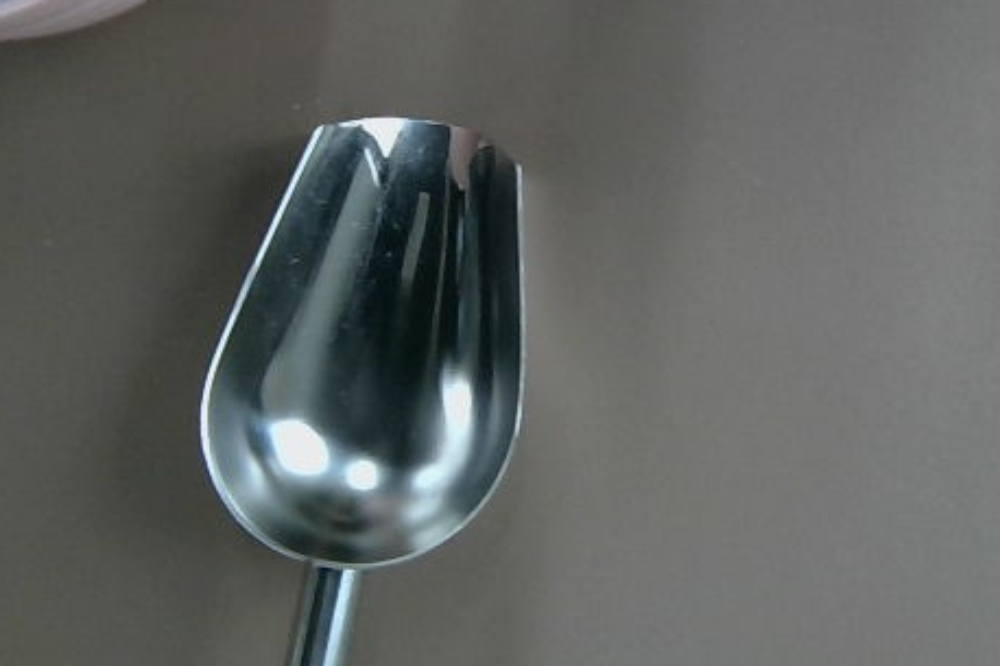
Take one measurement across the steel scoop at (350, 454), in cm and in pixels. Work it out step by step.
Real size ≈ 9.3 cm
Edge pixels: (204, 454), (509, 454)
Apparent size = 509 - 204 = 305 px
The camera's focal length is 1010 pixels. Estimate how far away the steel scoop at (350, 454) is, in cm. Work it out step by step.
Depth = focal length * real size / apparent size = 1010 * 9.3 / 305 = 30.8 cm
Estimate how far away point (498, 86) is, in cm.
35.5
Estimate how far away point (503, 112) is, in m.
0.354
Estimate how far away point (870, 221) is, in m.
0.351
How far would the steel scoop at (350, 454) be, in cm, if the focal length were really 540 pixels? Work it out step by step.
Depth = focal length * real size / apparent size = 540 * 9.3 / 305 = 16.5 cm
